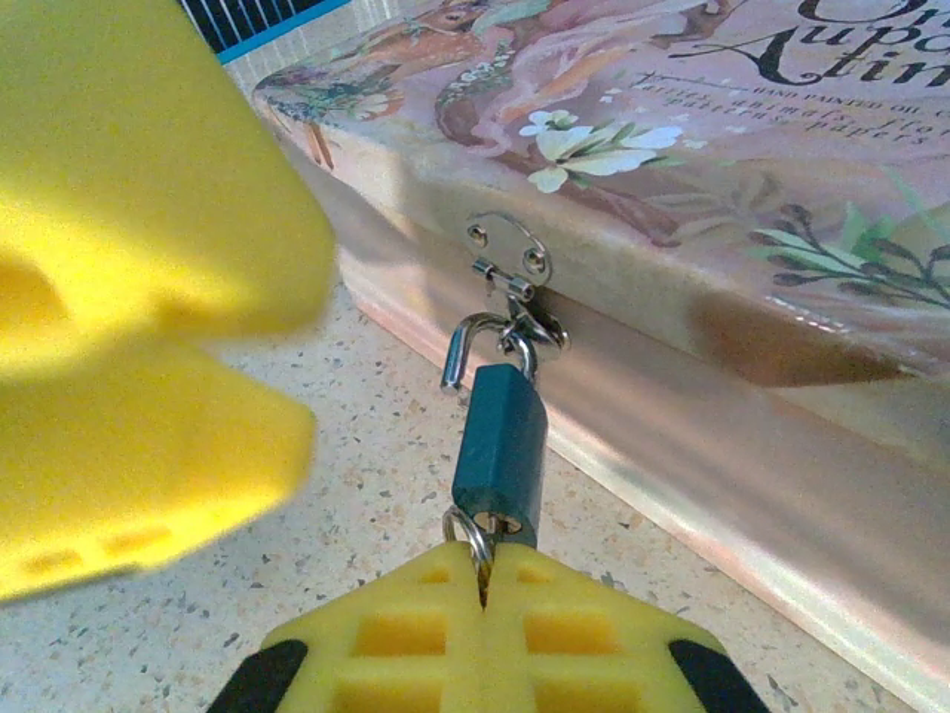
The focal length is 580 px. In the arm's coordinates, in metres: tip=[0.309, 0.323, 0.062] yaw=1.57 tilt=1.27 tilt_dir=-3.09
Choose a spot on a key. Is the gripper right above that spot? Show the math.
Key: pixel (468, 538)
Going straight down, the gripper lands at: (485, 578)
Gap right in the picture: about -0.002 m
Gap up in the picture: about 0.004 m
Picture right, in the arm's axes = (cos(yaw), sin(yaw)) = (cos(1.57), sin(1.57)) = (0.001, 1.000)
Picture up, in the arm's axes = (-sin(yaw), cos(yaw)) = (-1.000, 0.001)
Move = gap right * picture right + gap up * picture up = -0.002 * (0.001, 1.000) + 0.004 * (-1.000, 0.001) = (-0.004, -0.002) m
Target = tip + move = (0.309, 0.323) + (-0.004, -0.002) = (0.305, 0.321) m
Length of the move = sqrt((-0.004)^2 + (-0.002)^2) = 0.004 m
Lined up (within 0.02 m)? 0.004 < 0.02, so yes
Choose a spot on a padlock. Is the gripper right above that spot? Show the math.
Padlock: pixel (500, 434)
Going straight down, the gripper lands at: (485, 578)
Gap right in the picture: about 0.005 m
Gap up in the picture: about 0.019 m
Picture right, in the arm's axes = (cos(yaw), sin(yaw)) = (cos(1.57), sin(1.57)) = (0.001, 1.000)
Picture up, in the arm's axes = (-sin(yaw), cos(yaw)) = (-1.000, 0.001)
Move = gap right * picture right + gap up * picture up = 0.005 * (0.001, 1.000) + 0.019 * (-1.000, 0.001) = (-0.019, 0.005) m
Target = tip + move = (0.309, 0.323) + (-0.019, 0.005) = (0.290, 0.328) m
Length of the move = sqrt((-0.019)^2 + 0.005^2) = 0.01965 m
Lined up (within 0.02 m)? 0.01965 < 0.02, so yes
